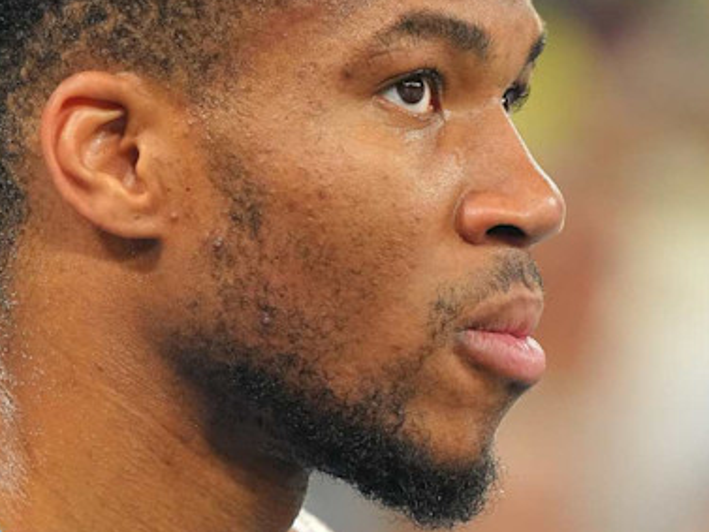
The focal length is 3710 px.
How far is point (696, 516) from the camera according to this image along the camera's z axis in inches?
394

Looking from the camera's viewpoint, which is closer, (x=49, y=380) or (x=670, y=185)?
(x=49, y=380)

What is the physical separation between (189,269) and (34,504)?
1.00 feet

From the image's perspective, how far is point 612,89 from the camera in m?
11.2

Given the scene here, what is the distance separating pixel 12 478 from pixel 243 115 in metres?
0.47

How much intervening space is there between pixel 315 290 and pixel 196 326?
0.14 m

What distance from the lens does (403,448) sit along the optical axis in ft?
13.3

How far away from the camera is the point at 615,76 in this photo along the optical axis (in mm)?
11228

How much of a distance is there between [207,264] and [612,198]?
6730 millimetres

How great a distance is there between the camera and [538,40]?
4383 mm

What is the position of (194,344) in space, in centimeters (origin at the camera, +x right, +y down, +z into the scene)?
(-18, 9, 408)

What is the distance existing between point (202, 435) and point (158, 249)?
0.22 metres

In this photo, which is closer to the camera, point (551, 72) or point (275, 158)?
point (275, 158)

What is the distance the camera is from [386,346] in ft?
13.2

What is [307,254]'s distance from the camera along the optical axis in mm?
4020

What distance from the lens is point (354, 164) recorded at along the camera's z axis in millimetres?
4006

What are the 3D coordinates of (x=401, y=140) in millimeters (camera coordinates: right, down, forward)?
(51, -138, 4061)

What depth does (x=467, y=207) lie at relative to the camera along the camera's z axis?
405 cm

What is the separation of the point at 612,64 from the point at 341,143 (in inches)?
288

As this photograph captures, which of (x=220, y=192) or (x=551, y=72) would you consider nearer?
(x=220, y=192)

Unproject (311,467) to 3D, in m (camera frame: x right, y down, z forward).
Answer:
(-0.05, 0.23, 4.21)
